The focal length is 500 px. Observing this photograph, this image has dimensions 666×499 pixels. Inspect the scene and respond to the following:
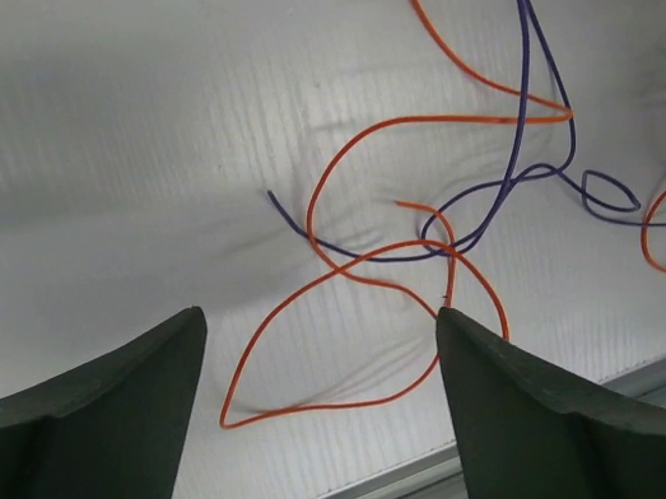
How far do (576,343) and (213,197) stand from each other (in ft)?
0.629

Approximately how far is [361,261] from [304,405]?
67 millimetres

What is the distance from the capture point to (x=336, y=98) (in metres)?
0.190

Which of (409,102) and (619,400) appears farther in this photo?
(409,102)

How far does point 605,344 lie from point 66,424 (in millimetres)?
260

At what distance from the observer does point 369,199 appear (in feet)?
0.663

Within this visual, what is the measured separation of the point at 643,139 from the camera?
0.237 metres

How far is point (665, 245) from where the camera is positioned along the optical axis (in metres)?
0.255

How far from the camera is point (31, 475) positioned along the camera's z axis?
62 mm

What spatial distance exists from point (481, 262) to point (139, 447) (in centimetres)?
16.8

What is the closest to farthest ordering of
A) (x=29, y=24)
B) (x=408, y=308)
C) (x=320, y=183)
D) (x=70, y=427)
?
(x=70, y=427) < (x=29, y=24) < (x=320, y=183) < (x=408, y=308)

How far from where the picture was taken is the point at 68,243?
17.2 centimetres

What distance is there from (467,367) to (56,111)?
15.0 centimetres

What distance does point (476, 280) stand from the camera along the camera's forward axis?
22.6cm

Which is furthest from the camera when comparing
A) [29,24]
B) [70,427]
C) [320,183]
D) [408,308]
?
[408,308]

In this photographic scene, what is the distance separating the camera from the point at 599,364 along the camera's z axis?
26.0cm

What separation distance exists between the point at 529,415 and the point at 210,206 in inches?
5.29

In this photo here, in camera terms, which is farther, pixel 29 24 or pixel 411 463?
pixel 411 463

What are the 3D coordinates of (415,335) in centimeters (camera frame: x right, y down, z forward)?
(3.7, 3.8, 22.2)

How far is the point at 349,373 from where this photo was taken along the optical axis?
21.6cm

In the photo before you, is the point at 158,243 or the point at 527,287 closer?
the point at 158,243

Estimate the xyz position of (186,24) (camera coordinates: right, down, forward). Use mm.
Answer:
(-50, -76, 169)

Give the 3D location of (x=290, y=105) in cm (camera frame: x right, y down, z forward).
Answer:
(-1.6, -5.3, 18.5)
